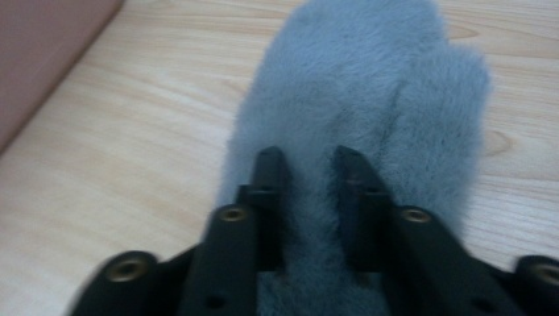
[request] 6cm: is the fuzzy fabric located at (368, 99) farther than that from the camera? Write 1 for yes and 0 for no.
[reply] 1
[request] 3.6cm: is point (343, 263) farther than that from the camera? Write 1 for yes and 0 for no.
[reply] 1
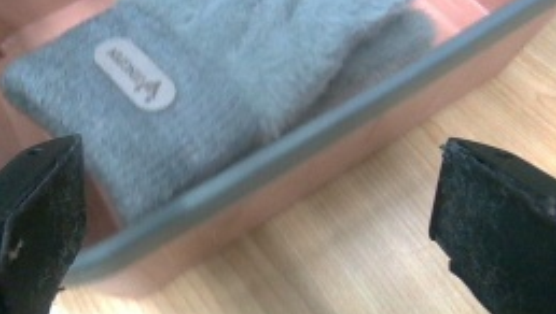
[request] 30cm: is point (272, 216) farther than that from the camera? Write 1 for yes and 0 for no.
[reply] 0
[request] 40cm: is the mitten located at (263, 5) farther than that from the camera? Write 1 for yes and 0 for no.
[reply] 0
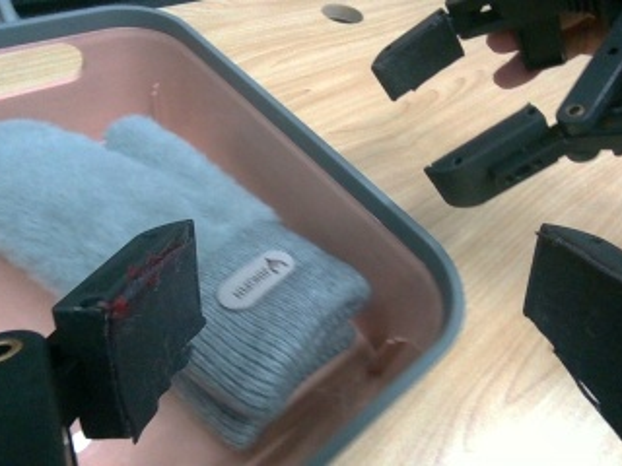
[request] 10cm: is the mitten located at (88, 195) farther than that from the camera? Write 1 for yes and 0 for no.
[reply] 1
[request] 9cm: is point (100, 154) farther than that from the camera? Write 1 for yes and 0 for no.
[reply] 1
